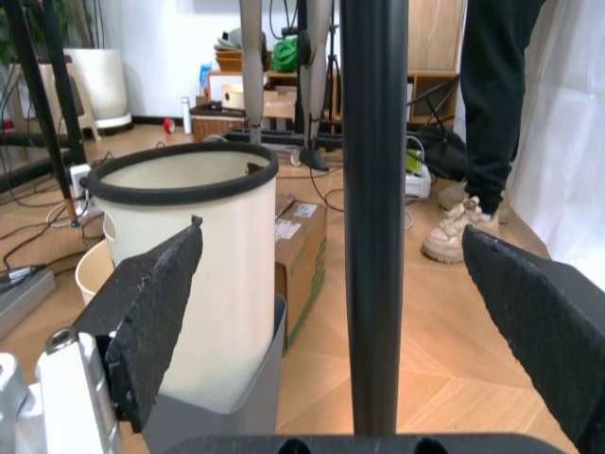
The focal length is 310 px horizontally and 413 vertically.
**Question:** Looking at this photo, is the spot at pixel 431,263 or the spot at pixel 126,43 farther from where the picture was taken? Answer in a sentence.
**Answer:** I'd go with the spot at pixel 126,43.

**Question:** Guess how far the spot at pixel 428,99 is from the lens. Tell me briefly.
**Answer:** Looks like 202.3 cm.

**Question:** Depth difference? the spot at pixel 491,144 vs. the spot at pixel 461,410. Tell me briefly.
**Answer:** Just about 37.3 cm.

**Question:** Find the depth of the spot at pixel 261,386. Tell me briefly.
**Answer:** Roughly 40.3 cm.

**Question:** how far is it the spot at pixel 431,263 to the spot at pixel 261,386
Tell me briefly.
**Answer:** About 80.6 cm apart.

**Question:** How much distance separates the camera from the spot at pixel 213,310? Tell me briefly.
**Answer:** Around 33.4 cm.

